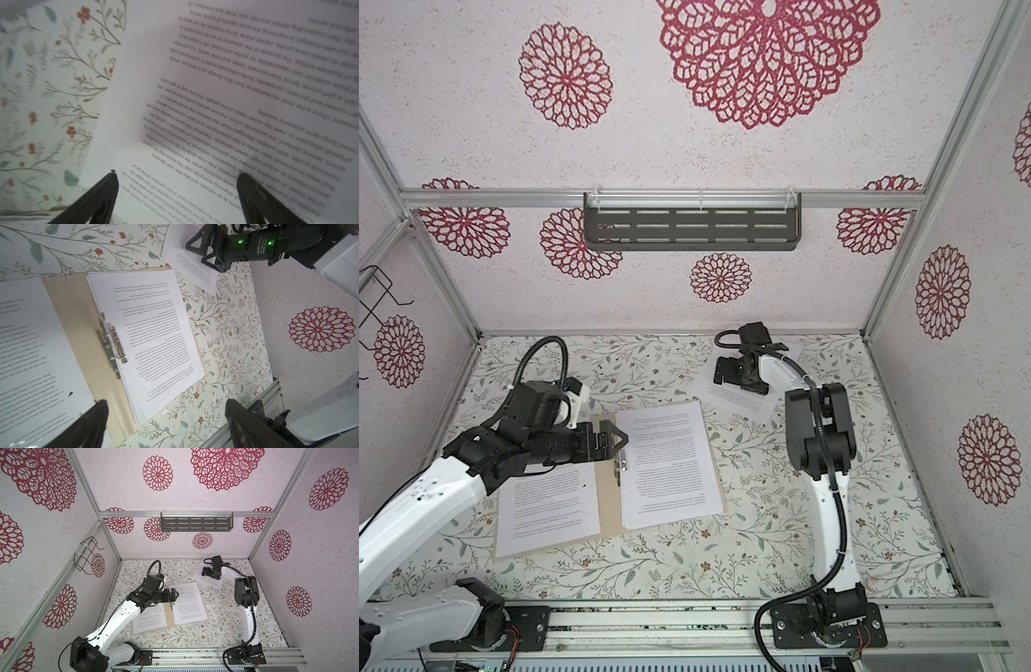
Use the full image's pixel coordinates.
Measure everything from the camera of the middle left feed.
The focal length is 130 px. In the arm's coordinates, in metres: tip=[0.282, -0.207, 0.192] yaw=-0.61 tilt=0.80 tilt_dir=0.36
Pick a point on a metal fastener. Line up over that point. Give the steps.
Metal fastener: pixel (111, 344)
Where the gripper would land: (121, 376)
Offset right in the picture ≈ -0.022 m
Offset up in the picture ≈ 0.059 m
Picture right, in the arm's axes = (cos(yaw), sin(yaw)) = (cos(-0.61), sin(-0.61)) = (0.820, -0.573)
Picture up, in the arm's axes = (-sin(yaw), cos(yaw)) = (0.573, 0.820)
Move = offset right × picture right + offset up × picture up = -0.022 × (0.820, -0.573) + 0.059 × (0.573, 0.820) = (0.016, 0.061) m
New position = tip + move = (0.282, -0.207) + (0.016, 0.061) = (0.298, -0.146) m
Distance to move = √(0.016² + 0.061²) = 0.063 m
Lined up already (within 0.02 m)? 0.063 ≥ 0.02, so no
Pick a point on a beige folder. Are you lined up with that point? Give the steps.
Beige folder: pixel (73, 317)
Where the gripper would land: (121, 376)
Offset right in the picture ≈ -0.086 m
Offset up in the picture ≈ 0.102 m
Picture right, in the arm's axes = (cos(yaw), sin(yaw)) = (cos(-0.61), sin(-0.61)) = (0.820, -0.573)
Picture up, in the arm's axes = (-sin(yaw), cos(yaw)) = (0.573, 0.820)
Move = offset right × picture right + offset up × picture up = -0.086 × (0.820, -0.573) + 0.102 × (0.573, 0.820) = (-0.012, 0.133) m
New position = tip + move = (0.282, -0.207) + (-0.012, 0.133) = (0.270, -0.074) m
Distance to move = √((-0.012)² + 0.133²) = 0.134 m
Lined up (within 0.02 m)? 0.134 ≥ 0.02, so no
